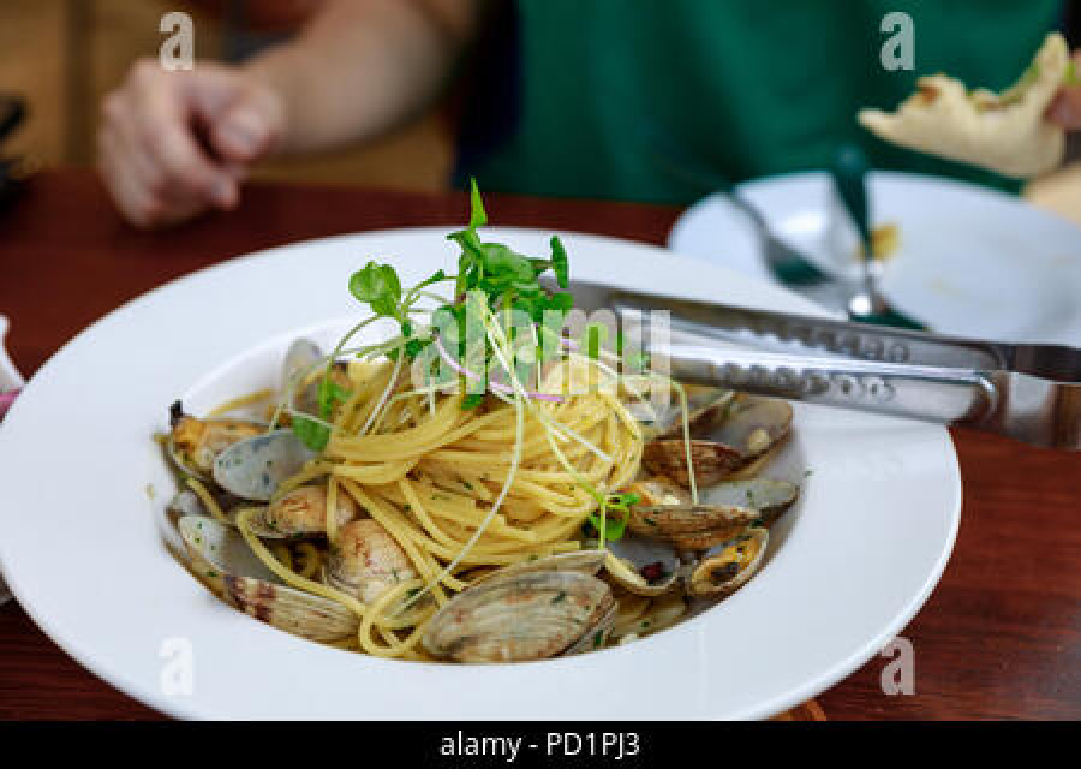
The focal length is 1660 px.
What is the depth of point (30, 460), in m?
0.452
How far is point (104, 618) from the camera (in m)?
0.400
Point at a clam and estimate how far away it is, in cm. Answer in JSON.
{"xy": [522, 618], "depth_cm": 41.3}
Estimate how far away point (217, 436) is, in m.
0.481
